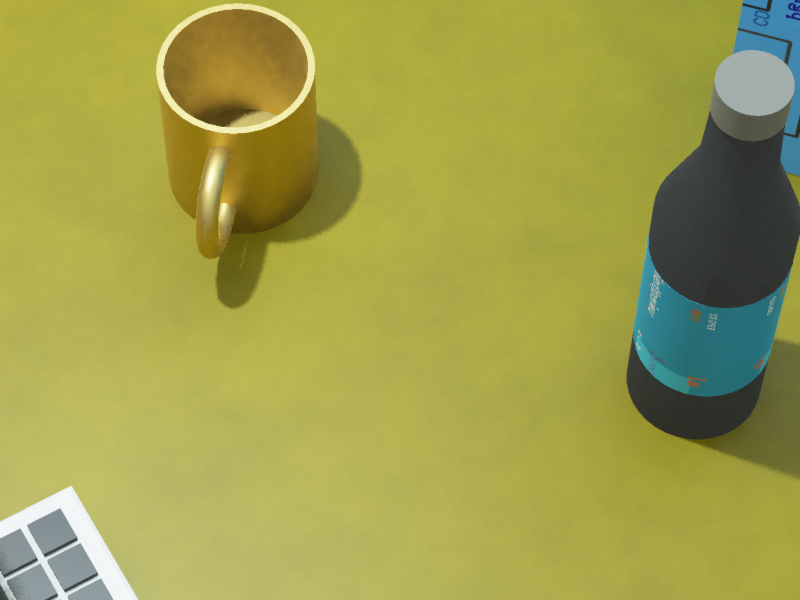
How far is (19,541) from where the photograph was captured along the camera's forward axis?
116.4 cm

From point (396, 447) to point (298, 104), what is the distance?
0.514 ft

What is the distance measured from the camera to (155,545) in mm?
1183

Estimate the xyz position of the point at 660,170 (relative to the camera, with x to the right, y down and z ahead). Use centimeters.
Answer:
(12.2, -6.1, 128.2)

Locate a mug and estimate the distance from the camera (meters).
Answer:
(235,90), 1.280 meters

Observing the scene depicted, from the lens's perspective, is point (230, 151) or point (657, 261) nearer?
point (657, 261)

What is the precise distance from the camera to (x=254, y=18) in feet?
4.036

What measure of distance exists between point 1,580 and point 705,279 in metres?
0.323

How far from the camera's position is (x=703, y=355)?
3.759ft

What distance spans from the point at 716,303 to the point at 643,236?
0.159 metres

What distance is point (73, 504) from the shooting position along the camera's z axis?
1.177 metres

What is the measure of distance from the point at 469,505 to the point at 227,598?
0.113 metres

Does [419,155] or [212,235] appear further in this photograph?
[419,155]

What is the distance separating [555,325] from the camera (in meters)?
1.239

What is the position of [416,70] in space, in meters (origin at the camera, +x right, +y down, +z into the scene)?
(0.008, -0.110, 1.310)

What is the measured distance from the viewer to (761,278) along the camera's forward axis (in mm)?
1097

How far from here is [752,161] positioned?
1046 millimetres

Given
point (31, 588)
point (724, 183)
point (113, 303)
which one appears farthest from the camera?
point (113, 303)
